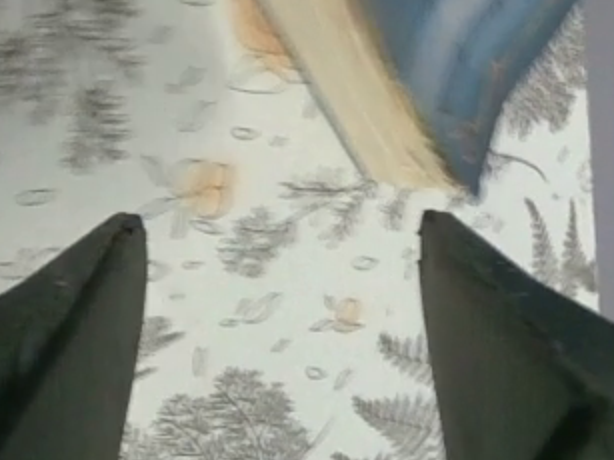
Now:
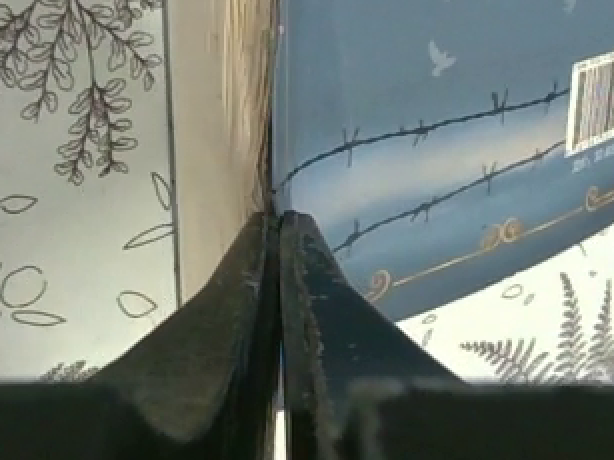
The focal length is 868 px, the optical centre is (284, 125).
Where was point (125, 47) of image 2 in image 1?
[108, 52]
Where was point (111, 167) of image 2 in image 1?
[111, 156]
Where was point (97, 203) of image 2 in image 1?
[102, 188]
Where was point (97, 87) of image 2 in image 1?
[86, 90]
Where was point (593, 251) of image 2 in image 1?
[552, 177]
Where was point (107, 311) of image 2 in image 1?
hidden
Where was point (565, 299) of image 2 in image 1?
[531, 223]
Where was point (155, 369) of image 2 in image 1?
on the gripper
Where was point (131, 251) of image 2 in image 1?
hidden
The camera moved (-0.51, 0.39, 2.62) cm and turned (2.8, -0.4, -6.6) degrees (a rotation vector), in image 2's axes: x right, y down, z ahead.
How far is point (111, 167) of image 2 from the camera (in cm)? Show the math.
In image 1: (111, 156)
Lens distortion: small
Without the rotation = (111, 156) rotated by (-2.8, 0.4, 6.6) degrees = (112, 179)
Disparity in y = 179 − 167 = 12 px
Pixels from centre = 179 − 125 = 54 px
Depth = (focal length × move down − pixels from centre × move ahead) / disparity = (868 × 0.39 − 54 × 2.62) / 12 = (338.52 − 141.48) / 12 = 197.04 / 12 = 16.4 cm
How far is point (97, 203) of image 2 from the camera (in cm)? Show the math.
In image 1: (102, 188)
Lens distortion: small
Without the rotation = (102, 188) rotated by (-2.8, 0.4, 6.6) degrees = (99, 210)
Disparity in y = 210 − 203 = 7 px, too small to triangulate
Estimated depth ≈ 15.7 cm
